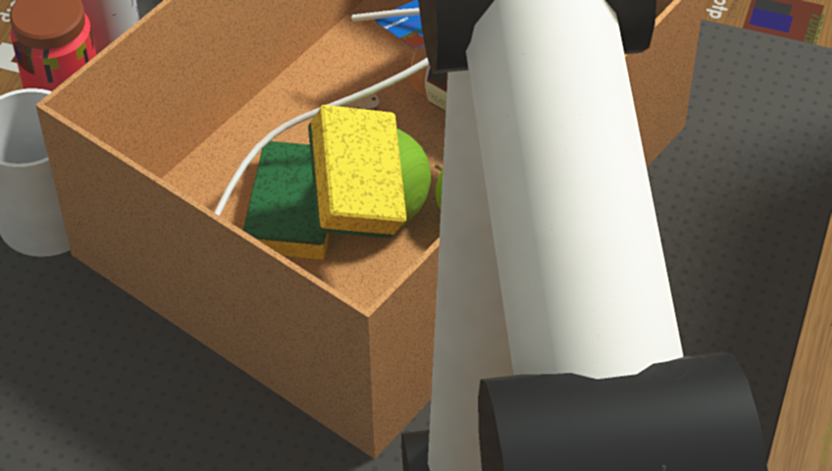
[request] From this vantage point, how far off is the sponge at 286,202 (meters)?
[reply] 1.47
[request] Quick one: depth of the spot at pixel 190,348 (meters)?
[reply] 1.41
[request] Of the two, the spot at pixel 450,311 and the spot at pixel 527,348, which one is farther back?
[reply] spot at pixel 450,311
[request] What's the as-the-crow-flies distance from the spot at pixel 266,27 to the sponge at 286,202 (meters)?
[reply] 0.16
[request] Okay, how far behind the spot at pixel 730,415 does the spot at pixel 84,18 sit (meters)?
[reply] 0.86
